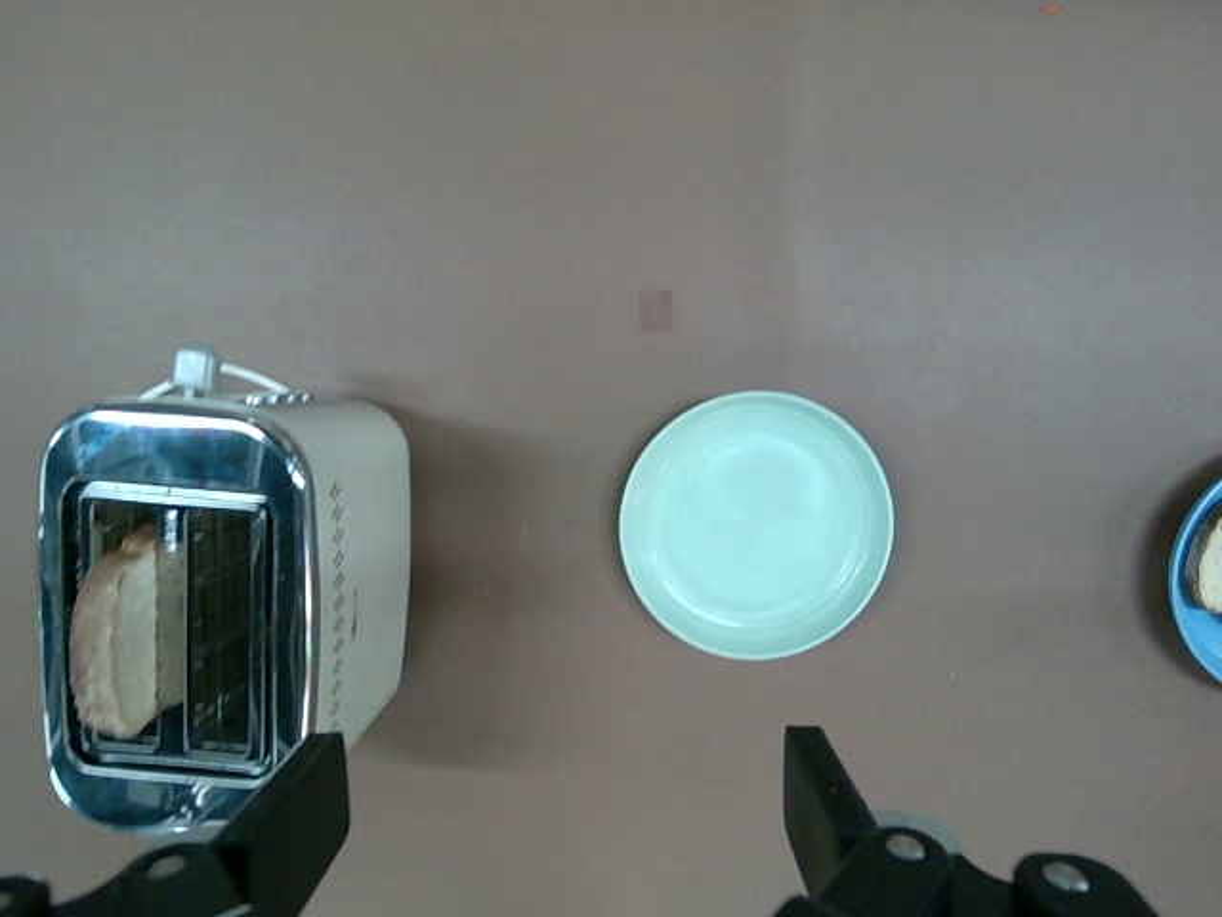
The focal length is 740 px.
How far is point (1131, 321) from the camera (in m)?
0.53
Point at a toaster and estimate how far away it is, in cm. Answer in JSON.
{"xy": [226, 639], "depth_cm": 43.2}
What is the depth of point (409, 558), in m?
0.55
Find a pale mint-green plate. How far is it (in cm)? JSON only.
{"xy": [757, 516], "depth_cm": 55.5}
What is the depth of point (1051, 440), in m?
0.55
